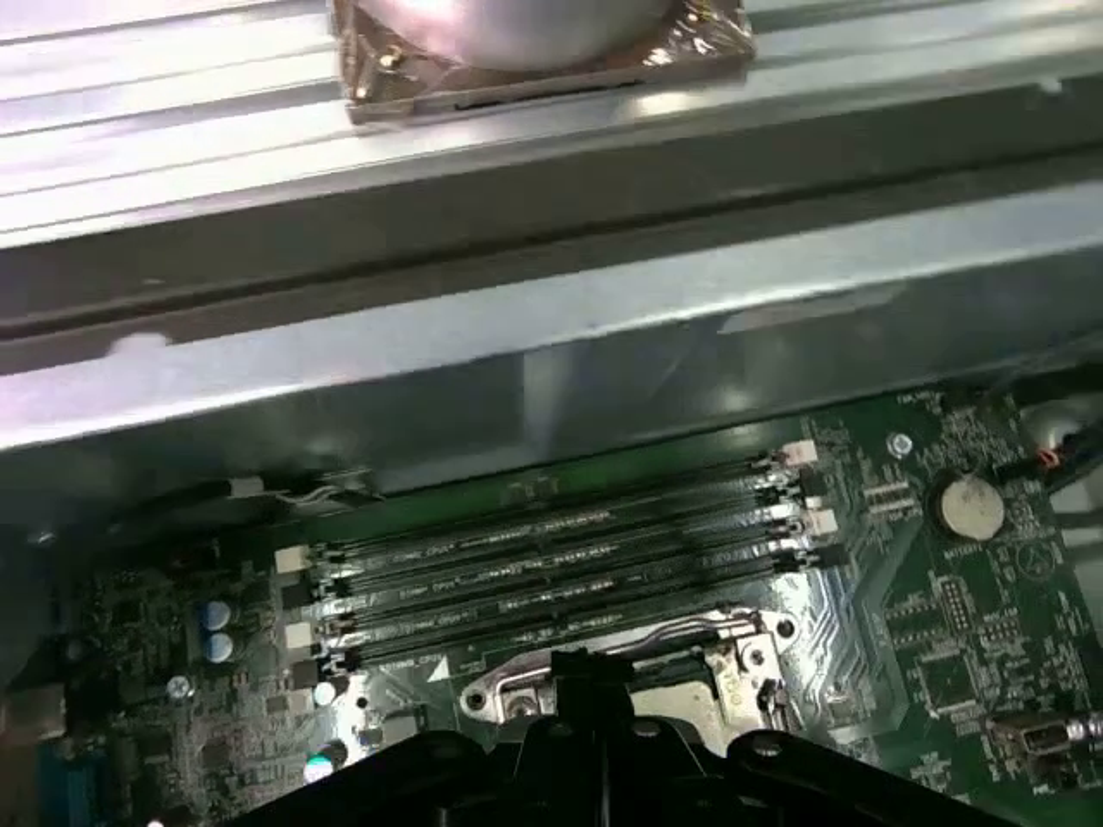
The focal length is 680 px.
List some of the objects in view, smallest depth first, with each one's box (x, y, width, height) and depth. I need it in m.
silver round metal object: [303, 755, 31, 29], 0.188 m
silver round metal object: [312, 681, 26, 27], 0.192 m
silver round metal object: [205, 632, 29, 31], 0.192 m
silver round metal object: [200, 600, 33, 32], 0.194 m
silver round metal object: [505, 696, 34, 22], 0.196 m
silver round metal object: [165, 675, 30, 28], 0.197 m
green motherboard: [81, 389, 1022, 436], 0.200 m
black memory slot: [333, 498, 439, 98], 0.205 m
black memory slot: [357, 553, 422, 110], 0.208 m
black memory slot: [324, 460, 436, 102], 0.211 m
silver round metal object: [938, 476, 68, 65], 0.212 m
silver round metal object: [888, 432, 25, 28], 0.219 m

